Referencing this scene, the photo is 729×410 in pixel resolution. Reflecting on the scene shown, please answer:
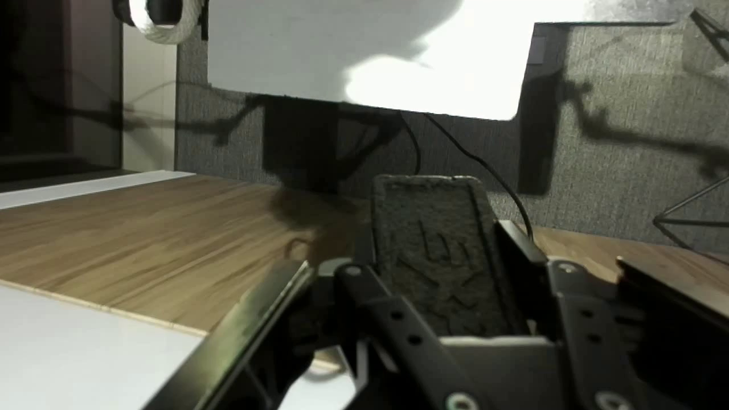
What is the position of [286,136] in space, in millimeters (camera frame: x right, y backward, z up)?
(-252, -1363, 224)

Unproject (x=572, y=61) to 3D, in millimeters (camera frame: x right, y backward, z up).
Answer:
(569, -1140, 391)

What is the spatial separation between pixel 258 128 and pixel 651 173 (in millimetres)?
1176

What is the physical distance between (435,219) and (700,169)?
4.341ft

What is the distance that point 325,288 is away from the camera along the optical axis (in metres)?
0.12

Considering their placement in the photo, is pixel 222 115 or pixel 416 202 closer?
pixel 416 202

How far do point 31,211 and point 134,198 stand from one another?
216mm

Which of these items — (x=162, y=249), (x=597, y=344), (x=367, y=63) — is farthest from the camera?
(x=162, y=249)

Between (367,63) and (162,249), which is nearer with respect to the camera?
(367,63)

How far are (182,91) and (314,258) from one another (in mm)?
978

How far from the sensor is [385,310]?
0.320 ft

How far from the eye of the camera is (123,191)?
108.6 centimetres

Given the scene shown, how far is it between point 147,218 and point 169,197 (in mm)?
206

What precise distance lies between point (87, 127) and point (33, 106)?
0.15m

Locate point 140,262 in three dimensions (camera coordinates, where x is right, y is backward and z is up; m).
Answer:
(-0.347, -0.649, -0.089)

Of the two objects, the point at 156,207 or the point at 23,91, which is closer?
the point at 156,207

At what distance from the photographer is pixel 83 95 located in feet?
4.62

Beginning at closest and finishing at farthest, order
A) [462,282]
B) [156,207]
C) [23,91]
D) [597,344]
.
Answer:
1. [597,344]
2. [462,282]
3. [156,207]
4. [23,91]

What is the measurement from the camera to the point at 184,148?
1.46 metres

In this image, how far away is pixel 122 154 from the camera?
1.51m

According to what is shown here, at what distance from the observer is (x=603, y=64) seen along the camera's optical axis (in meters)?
1.12

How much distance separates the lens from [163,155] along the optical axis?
148.3cm

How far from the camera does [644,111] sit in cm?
113.1
